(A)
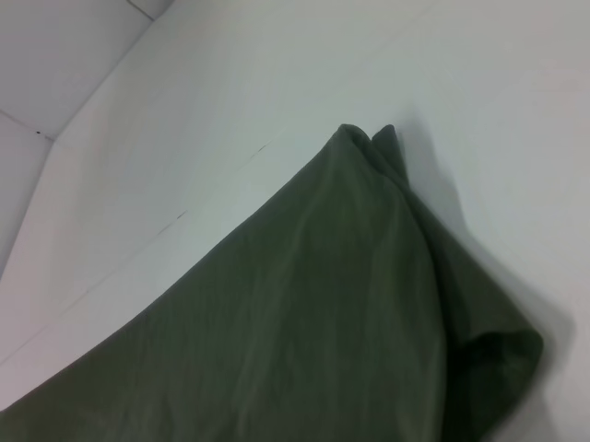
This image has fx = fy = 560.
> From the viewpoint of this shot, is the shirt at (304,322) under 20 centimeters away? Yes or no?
no
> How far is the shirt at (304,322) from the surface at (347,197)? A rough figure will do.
8 centimeters
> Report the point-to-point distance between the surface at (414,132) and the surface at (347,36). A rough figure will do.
16 centimeters
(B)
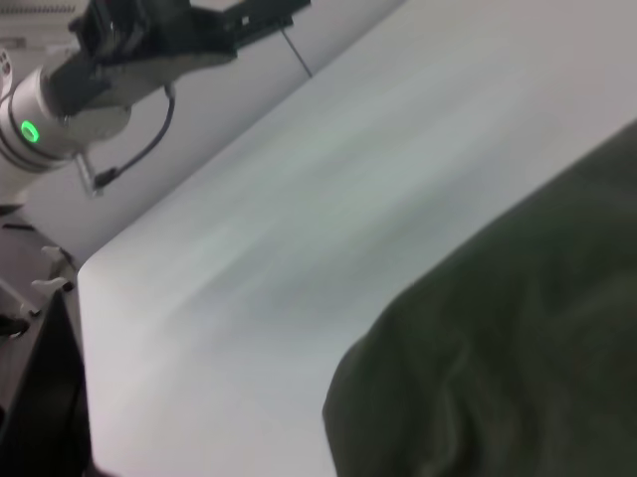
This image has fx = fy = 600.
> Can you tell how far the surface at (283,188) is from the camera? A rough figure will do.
60 centimeters
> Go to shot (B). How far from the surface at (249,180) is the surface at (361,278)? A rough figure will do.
30 centimeters
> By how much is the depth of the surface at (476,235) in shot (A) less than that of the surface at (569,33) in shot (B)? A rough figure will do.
24 centimeters
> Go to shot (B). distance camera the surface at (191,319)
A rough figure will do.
51 centimeters
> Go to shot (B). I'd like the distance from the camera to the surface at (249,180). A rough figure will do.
67 centimeters
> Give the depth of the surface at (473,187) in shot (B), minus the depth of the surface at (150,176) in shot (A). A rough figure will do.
-24 centimeters
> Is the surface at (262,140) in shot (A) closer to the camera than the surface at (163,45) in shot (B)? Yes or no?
no
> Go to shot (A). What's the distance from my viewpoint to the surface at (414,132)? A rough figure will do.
33 centimeters
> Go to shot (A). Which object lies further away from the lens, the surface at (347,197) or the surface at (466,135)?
the surface at (347,197)
